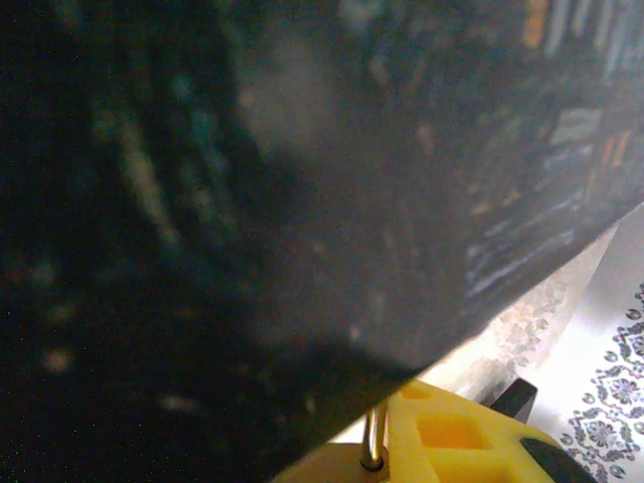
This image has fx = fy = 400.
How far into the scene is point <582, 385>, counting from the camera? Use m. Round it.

0.50

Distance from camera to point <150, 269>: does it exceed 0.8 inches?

Yes.

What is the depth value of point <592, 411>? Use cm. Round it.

49

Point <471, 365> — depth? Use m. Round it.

0.29

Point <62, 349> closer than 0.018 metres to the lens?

No.

